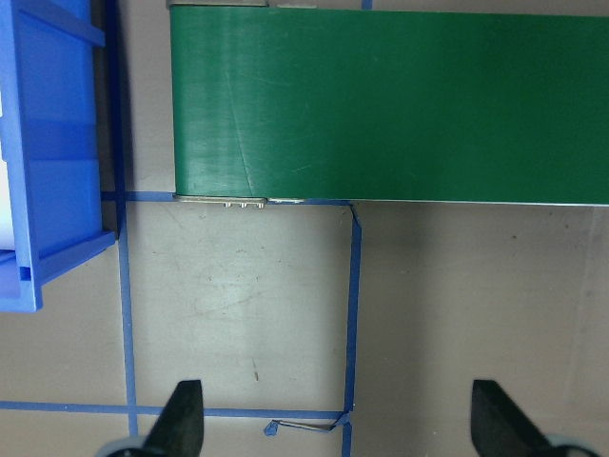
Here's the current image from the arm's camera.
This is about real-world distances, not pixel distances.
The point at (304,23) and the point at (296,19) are 0.3 inches apart.
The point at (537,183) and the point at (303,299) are 9.7 inches apart.
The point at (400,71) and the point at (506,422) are 11.8 inches apart.
